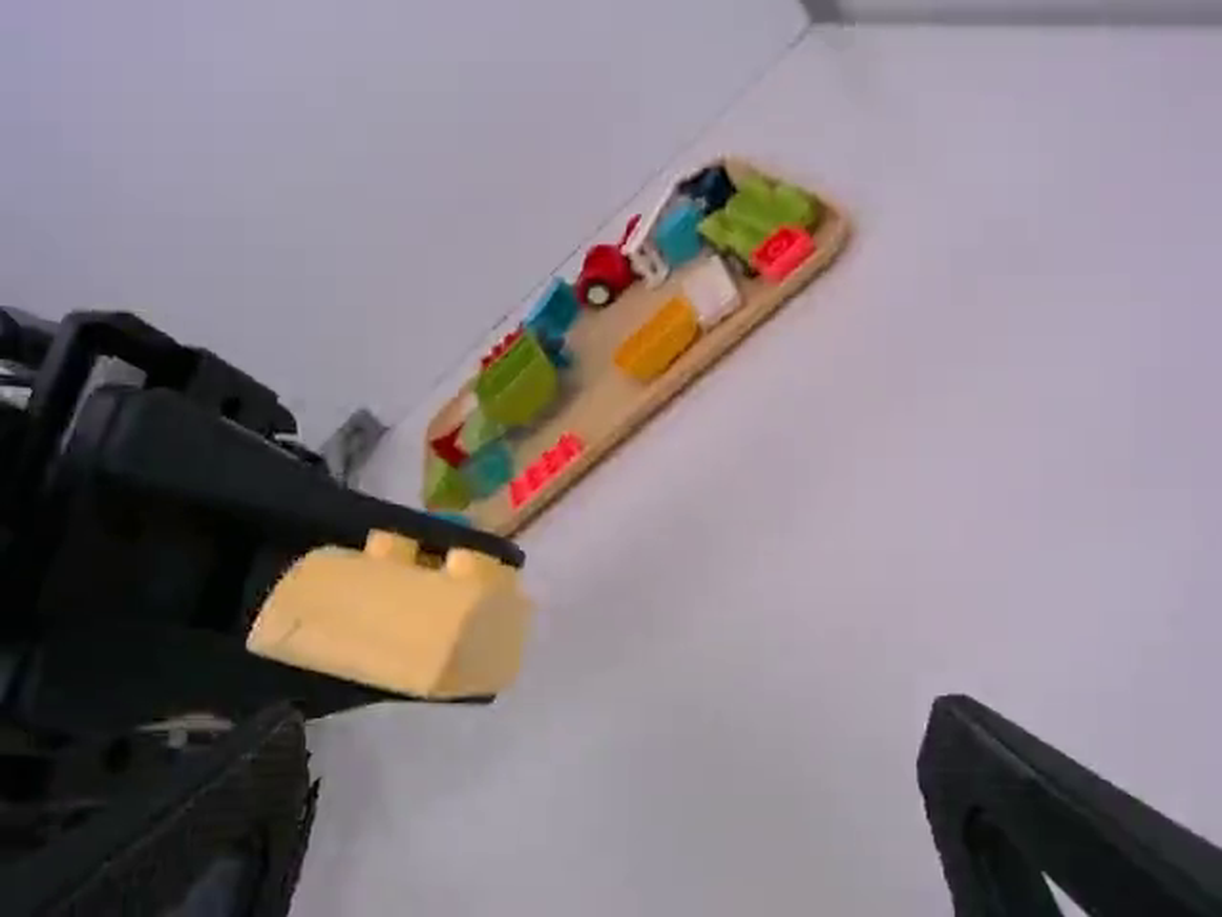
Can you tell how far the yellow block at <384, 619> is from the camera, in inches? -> 4.5in
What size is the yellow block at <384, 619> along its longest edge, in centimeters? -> 4.4cm
